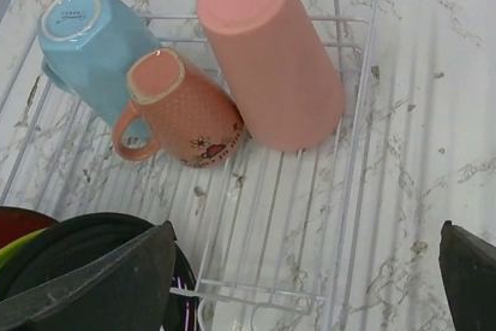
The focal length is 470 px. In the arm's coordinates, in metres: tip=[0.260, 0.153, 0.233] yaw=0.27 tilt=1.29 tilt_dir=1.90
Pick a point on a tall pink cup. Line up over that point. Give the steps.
Tall pink cup: at (285, 83)
Where the gripper would land: (365, 318)
Offset right in the picture ≈ -0.035 m
Offset up in the picture ≈ 0.138 m
Picture right, in the arm's axes = (cos(yaw), sin(yaw)) = (cos(0.27), sin(0.27)) = (0.964, 0.267)
Picture up, in the arm's axes = (-sin(yaw), cos(yaw)) = (-0.267, 0.964)
Move = offset right · picture right + offset up · picture up = -0.035 · (0.964, 0.267) + 0.138 · (-0.267, 0.964) = (-0.071, 0.124) m
Goal = tip + move = (0.260, 0.153) + (-0.071, 0.124) = (0.189, 0.277) m
Distance to move = √((-0.071)² + 0.124²) = 0.143 m
Already lined up (within 0.02 m)? 0.143 ≥ 0.02, so no
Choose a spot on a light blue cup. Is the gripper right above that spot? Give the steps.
Light blue cup: at (93, 37)
Where the gripper would land: (365, 318)
Offset right in the picture ≈ -0.166 m
Offset up in the picture ≈ 0.176 m
Picture right, in the arm's axes = (cos(yaw), sin(yaw)) = (cos(0.27), sin(0.27)) = (0.964, 0.267)
Picture up, in the arm's axes = (-sin(yaw), cos(yaw)) = (-0.267, 0.964)
Move = offset right · picture right + offset up · picture up = -0.166 · (0.964, 0.267) + 0.176 · (-0.267, 0.964) = (-0.207, 0.125) m
Goal = tip + move = (0.260, 0.153) + (-0.207, 0.125) = (0.053, 0.278) m
Distance to move = √((-0.207)² + 0.125²) = 0.242 m
Lined up (within 0.02 m)? 0.242 ≥ 0.02, so no
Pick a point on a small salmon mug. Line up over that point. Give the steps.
Small salmon mug: at (195, 122)
Where the gripper would land: (365, 318)
Offset right in the picture ≈ -0.107 m
Offset up in the picture ≈ 0.129 m
Picture right, in the arm's axes = (cos(yaw), sin(yaw)) = (cos(0.27), sin(0.27)) = (0.964, 0.267)
Picture up, in the arm's axes = (-sin(yaw), cos(yaw)) = (-0.267, 0.964)
Move = offset right · picture right + offset up · picture up = -0.107 · (0.964, 0.267) + 0.129 · (-0.267, 0.964) = (-0.138, 0.096) m
Goal = tip + move = (0.260, 0.153) + (-0.138, 0.096) = (0.122, 0.249) m
Distance to move = √((-0.138)² + 0.096²) = 0.168 m
Already lined up (within 0.02 m)? 0.168 ≥ 0.02, so no
